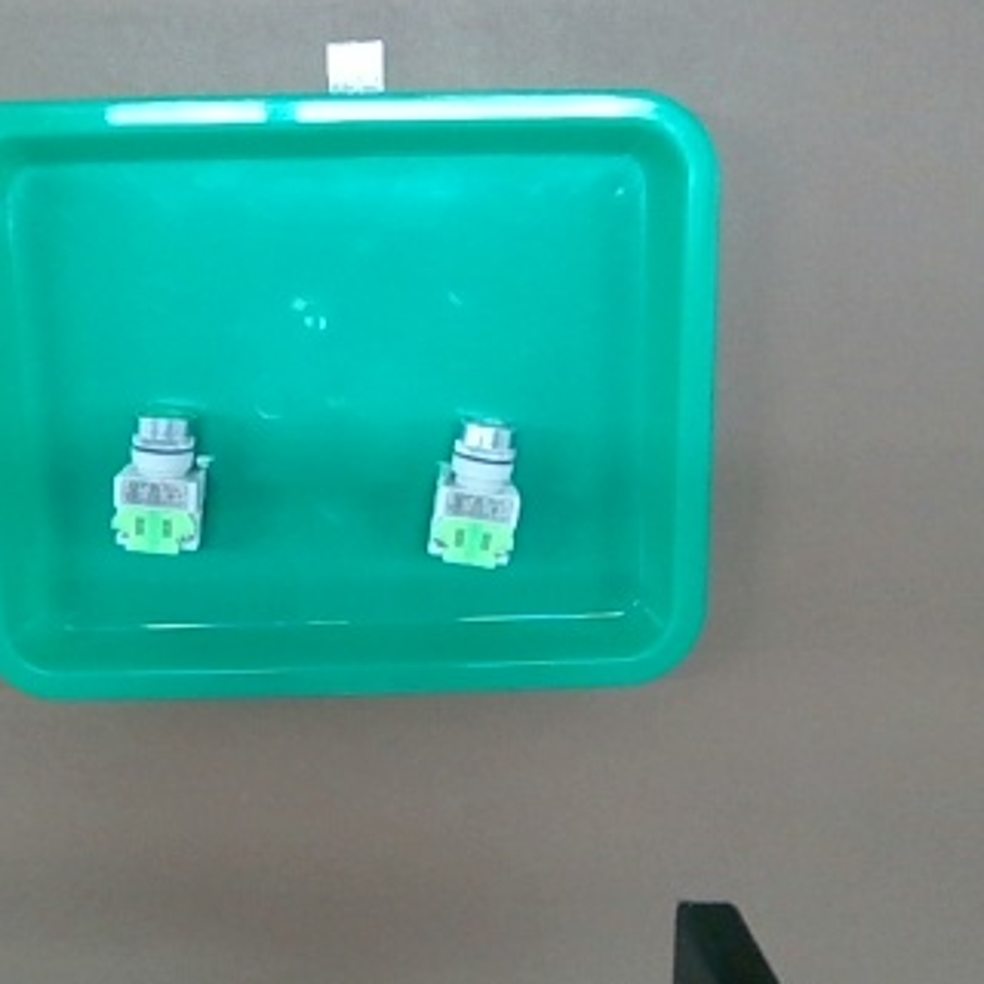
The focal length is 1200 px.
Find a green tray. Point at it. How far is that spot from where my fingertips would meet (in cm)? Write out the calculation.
Where the fingertips would meet: at (328, 928), depth ≈ 16.4 cm
Green tray: at (336, 250), depth ≈ 53.7 cm
Ahead = object depth − fingertip depth = 53.7 − 16.4 = 37.3 cm
Right of the fingertips ≈ -1.9 cm
Down from the fingertips ≈ -16.4 cm
Total distance = √(ahead² + right² + down²) = √(37.3² + (-1.9)² + (-16.4)²) = 40.8 cm
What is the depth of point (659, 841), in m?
0.601
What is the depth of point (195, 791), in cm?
59.0
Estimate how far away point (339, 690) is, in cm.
54.9
